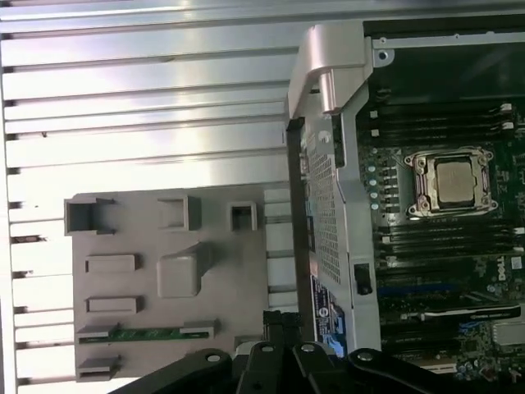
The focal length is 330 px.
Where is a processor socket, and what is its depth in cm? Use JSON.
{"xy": [453, 185], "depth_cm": 35.6}
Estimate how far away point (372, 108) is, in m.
0.357
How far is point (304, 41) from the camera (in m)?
0.227
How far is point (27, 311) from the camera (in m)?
0.369
